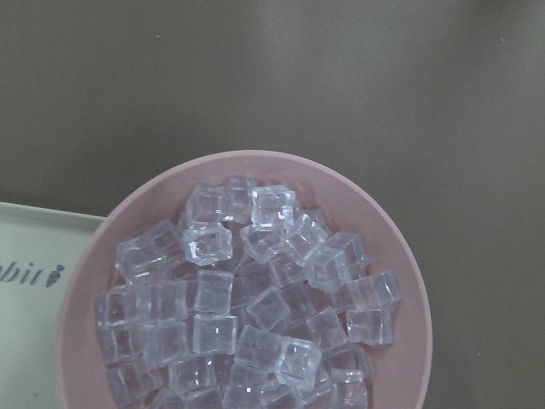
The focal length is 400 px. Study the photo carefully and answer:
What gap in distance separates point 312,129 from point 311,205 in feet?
0.358

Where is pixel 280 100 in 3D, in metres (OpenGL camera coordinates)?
(0.007, 0.095, -0.354)

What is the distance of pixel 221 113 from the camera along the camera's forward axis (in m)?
0.340

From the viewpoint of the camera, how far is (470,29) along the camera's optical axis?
0.418 meters

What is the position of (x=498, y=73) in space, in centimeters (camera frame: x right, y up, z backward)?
(23.5, 13.9, -41.2)

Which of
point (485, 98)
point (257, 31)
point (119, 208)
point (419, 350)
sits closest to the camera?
point (119, 208)

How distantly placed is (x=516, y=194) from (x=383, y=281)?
0.222m

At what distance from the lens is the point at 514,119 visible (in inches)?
15.88

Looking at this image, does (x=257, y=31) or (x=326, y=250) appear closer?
(x=326, y=250)

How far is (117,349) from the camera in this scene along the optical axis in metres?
0.230

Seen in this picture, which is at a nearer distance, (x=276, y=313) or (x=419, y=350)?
(x=419, y=350)

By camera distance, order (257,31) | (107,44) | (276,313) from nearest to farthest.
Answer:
(276,313) < (107,44) < (257,31)

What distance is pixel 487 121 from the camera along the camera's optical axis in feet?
1.298

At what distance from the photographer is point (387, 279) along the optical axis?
0.817 ft

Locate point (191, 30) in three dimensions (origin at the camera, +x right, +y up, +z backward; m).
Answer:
(-0.072, 0.157, -0.351)

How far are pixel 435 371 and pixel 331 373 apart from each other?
13.0 centimetres

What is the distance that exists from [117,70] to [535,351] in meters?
0.437

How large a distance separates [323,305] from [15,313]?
21.1 centimetres

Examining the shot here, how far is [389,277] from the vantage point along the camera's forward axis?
0.248 m

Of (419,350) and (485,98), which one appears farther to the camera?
(485,98)

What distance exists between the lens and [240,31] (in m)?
0.361

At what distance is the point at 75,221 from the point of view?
0.291m

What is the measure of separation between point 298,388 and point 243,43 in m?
0.288
